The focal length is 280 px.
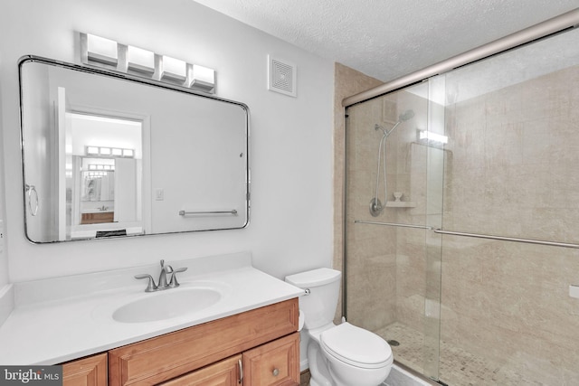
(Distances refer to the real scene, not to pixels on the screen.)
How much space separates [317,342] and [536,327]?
1.32 m

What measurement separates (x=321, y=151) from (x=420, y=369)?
1.63 meters

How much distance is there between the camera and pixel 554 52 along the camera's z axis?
1387 mm

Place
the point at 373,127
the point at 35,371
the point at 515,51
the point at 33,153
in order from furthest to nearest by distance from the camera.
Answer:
1. the point at 373,127
2. the point at 515,51
3. the point at 33,153
4. the point at 35,371

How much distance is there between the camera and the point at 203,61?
5.31 feet

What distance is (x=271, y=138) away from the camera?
1.89 metres

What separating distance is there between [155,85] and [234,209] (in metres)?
0.80

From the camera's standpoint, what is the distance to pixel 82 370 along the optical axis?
86 cm

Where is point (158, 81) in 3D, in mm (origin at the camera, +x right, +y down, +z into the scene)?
(-684, -582, 1473)

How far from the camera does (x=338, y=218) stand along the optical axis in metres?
2.29

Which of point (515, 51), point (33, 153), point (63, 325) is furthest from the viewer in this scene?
point (515, 51)

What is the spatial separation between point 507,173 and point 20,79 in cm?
247

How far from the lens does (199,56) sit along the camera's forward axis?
1.60m

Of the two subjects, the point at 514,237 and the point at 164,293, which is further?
the point at 514,237

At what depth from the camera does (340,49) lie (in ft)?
6.72

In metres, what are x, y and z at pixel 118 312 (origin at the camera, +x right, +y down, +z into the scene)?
(-0.71, 0.50, 1.18)

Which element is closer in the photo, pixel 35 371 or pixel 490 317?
pixel 35 371

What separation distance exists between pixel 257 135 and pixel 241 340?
1184 millimetres

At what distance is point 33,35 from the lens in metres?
1.19

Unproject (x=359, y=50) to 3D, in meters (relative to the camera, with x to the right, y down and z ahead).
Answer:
(0.51, -1.05, 2.06)

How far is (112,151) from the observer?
4.44ft

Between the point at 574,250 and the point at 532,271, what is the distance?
30cm

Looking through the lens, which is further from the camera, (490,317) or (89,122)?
(490,317)
